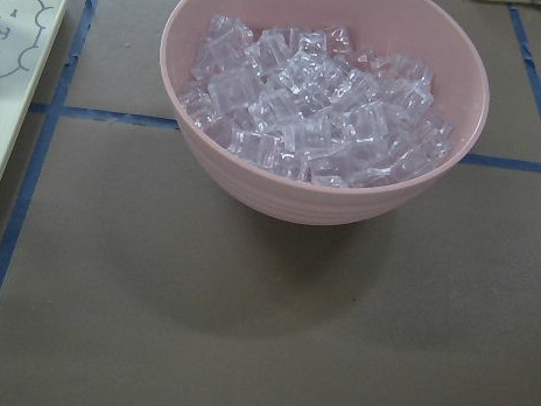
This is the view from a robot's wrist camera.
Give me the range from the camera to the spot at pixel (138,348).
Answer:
31.7 cm
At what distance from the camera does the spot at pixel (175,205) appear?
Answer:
37.4 cm
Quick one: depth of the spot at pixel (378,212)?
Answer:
31.9 cm
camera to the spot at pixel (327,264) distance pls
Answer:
36.5 cm
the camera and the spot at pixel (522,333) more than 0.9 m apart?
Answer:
Nope
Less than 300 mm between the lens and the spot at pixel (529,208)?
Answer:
Nope
